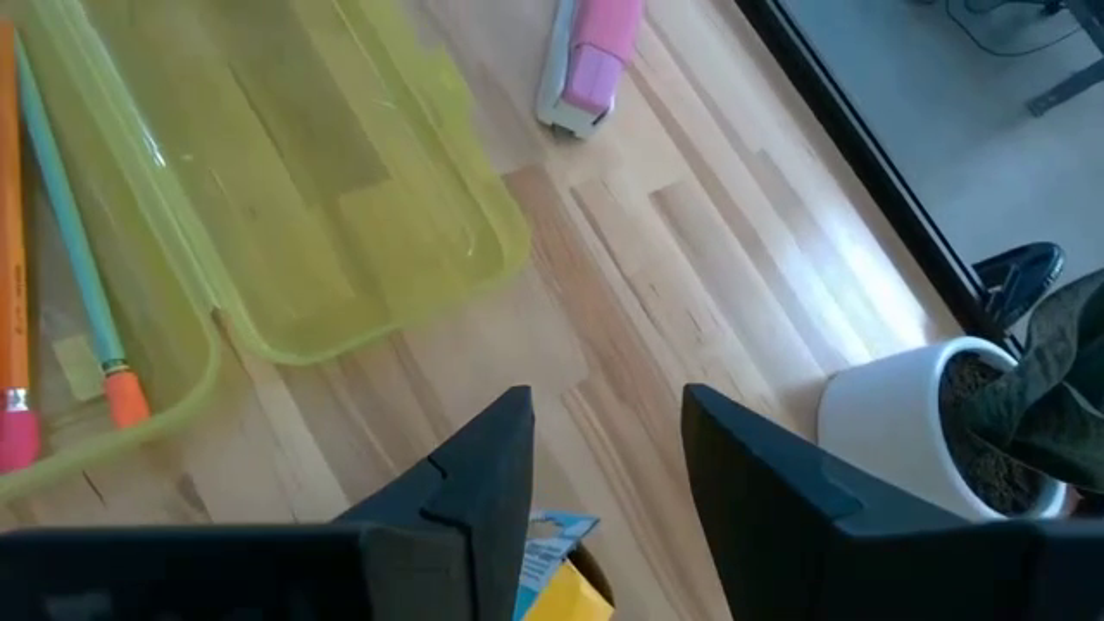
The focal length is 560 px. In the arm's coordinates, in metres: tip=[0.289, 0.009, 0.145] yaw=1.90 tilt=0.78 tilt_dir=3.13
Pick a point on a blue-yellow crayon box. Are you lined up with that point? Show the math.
Blue-yellow crayon box: at (558, 566)
Where the gripper would land if lowered straight down: (474, 472)
Offset right in the image: about 0.017 m
Offset up in the image: about -0.036 m
Image right, in the arm's axes = (cos(yaw), sin(yaw)) = (cos(1.90), sin(1.90)) = (-0.323, 0.946)
Image up, in the arm's axes = (-sin(yaw), cos(yaw)) = (-0.946, -0.323)
Move = offset right * image right + offset up * image up = 0.017 * (-0.323, 0.946) + (-0.036) * (-0.946, -0.323) = (0.029, 0.028) m
Goal = tip + move = (0.289, 0.009) + (0.029, 0.028) = (0.318, 0.037) m
Distance to move = sqrt(0.029^2 + 0.028^2) = 0.040 m
Lined up (within 0.02 m)? 0.040 >= 0.02, so no
